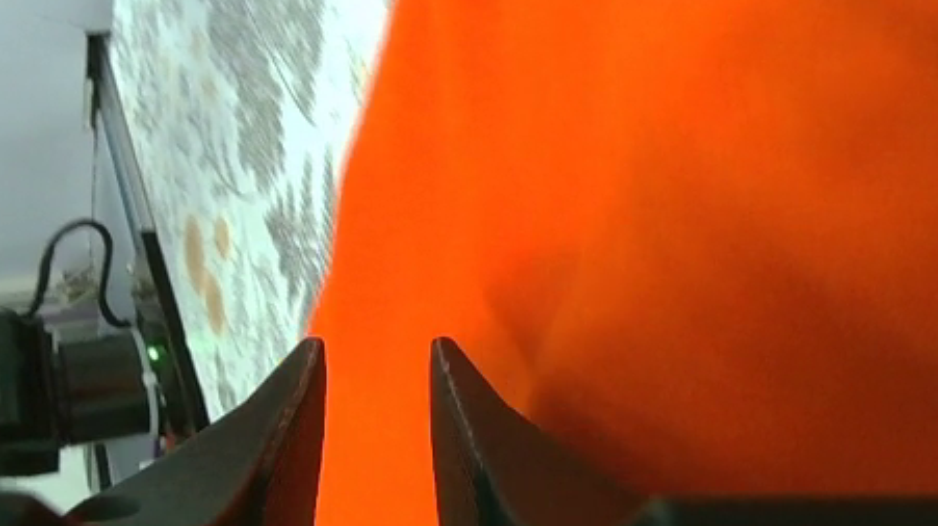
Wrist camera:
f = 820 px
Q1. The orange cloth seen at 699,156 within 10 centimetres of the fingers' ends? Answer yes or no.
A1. yes

